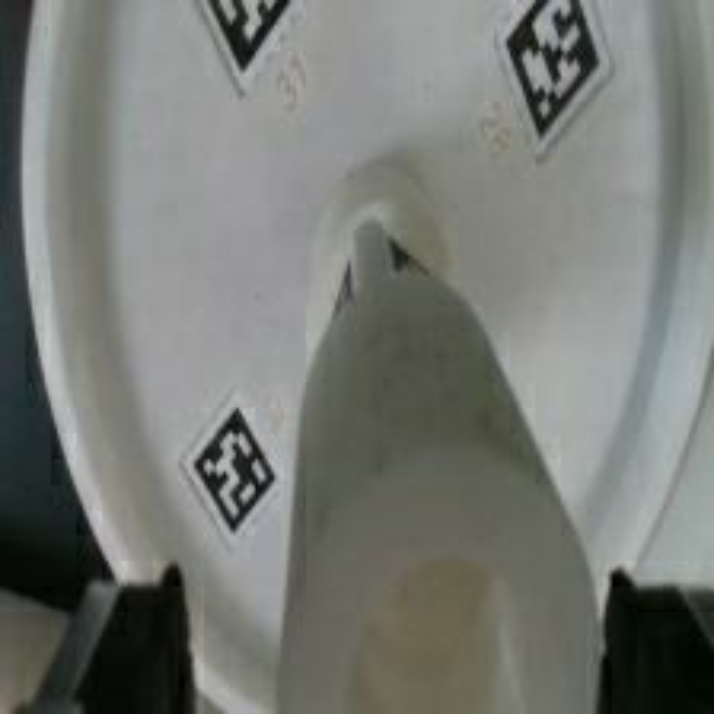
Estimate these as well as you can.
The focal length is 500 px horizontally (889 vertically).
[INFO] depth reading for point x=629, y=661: 0.075 m
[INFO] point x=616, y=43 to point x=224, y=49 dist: 0.108 m
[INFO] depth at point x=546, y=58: 0.141 m
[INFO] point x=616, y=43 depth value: 0.139 m
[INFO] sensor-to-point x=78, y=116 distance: 0.138 m
